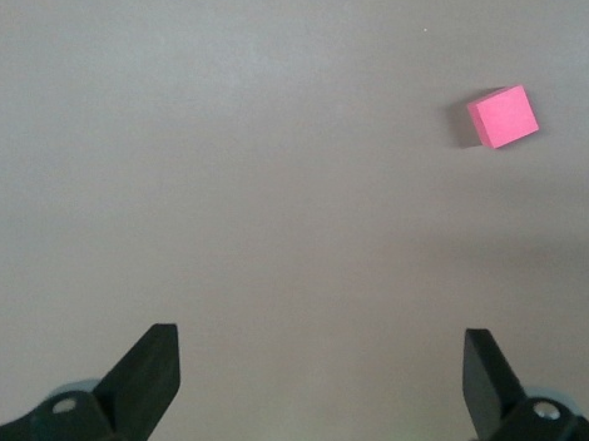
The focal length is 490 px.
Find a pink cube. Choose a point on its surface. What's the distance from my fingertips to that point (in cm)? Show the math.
Where the fingertips would meet: pixel (321, 355), depth ≈ 16.4 cm
Pink cube: pixel (503, 117), depth ≈ 58.6 cm
Ahead = object depth - fingertip depth = 58.6 - 16.4 = 42.2 cm
Right of the fingertips ≈ 19.2 cm
Down from the fingertips ≈ -12.9 cm
Distance = √(ahead² + right² + down²) = √(42.2² + 19.2² + (-12.9)²) = 48.1 cm
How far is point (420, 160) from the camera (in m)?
0.658
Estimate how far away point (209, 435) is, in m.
0.733
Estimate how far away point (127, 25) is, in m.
0.651
